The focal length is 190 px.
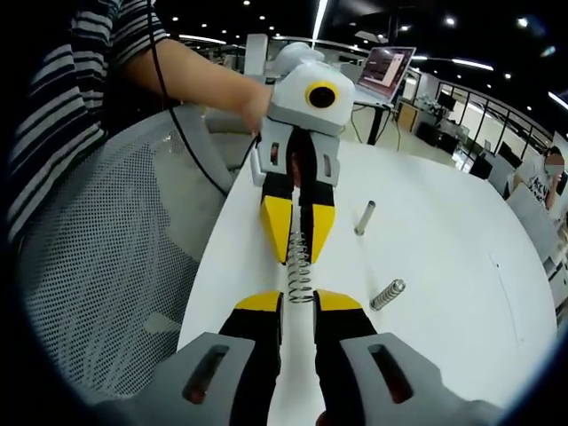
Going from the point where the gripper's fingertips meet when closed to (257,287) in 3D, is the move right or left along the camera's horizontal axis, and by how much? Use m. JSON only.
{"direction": "left", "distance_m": 0.043}

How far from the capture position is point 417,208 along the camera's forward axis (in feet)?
1.115

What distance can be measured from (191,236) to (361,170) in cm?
38.6

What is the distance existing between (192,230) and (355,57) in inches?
247.88

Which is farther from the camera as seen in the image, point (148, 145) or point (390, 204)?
point (390, 204)

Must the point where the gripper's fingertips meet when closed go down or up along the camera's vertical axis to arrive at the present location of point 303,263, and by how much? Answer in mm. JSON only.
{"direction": "up", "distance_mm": 24}

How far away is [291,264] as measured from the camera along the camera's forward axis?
129 millimetres

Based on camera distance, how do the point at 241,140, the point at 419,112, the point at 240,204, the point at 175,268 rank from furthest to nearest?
1. the point at 419,112
2. the point at 241,140
3. the point at 240,204
4. the point at 175,268

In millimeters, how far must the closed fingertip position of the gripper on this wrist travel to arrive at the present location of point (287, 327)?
72

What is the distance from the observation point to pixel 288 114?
0.512ft

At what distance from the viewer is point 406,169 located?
479 mm

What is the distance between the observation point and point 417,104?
3.850 m

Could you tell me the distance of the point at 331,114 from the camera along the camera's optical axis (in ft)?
0.502

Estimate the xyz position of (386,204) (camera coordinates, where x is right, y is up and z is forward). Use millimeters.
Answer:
(185, 11, 337)

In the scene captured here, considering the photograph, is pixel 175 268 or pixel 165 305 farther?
pixel 175 268

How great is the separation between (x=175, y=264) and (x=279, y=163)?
184 millimetres

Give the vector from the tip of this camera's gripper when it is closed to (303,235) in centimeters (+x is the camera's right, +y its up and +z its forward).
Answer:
(0.4, 4.2, 2.2)

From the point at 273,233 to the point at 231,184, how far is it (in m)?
0.244

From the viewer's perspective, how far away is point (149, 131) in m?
0.177

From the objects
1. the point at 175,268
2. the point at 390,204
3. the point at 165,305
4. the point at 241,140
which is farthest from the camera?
the point at 241,140

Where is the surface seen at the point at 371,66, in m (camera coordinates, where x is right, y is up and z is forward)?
(0.346, 0.630, 0.590)

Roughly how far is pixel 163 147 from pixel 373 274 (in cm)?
32.9

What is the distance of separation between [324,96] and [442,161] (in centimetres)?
448.1

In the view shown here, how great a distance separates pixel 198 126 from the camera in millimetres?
261

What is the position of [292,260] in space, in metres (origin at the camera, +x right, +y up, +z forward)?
(0.000, -0.036, 0.130)

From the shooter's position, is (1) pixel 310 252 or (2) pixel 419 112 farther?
(2) pixel 419 112

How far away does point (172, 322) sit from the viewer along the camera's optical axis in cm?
16.5
